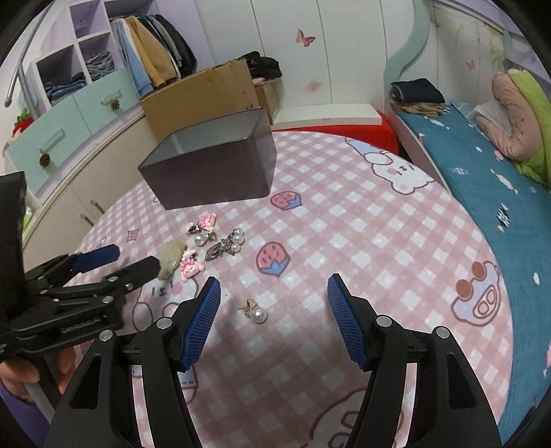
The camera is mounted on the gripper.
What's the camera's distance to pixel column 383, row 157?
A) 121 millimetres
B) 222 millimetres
B)
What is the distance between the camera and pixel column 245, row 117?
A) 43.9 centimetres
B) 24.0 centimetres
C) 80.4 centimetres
B)
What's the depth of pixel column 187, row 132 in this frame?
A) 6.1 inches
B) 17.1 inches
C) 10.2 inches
C)
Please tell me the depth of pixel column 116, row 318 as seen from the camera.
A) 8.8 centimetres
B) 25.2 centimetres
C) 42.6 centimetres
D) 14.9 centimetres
A)
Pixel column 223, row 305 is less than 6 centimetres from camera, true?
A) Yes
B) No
B)
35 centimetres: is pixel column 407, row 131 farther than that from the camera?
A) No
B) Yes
B)
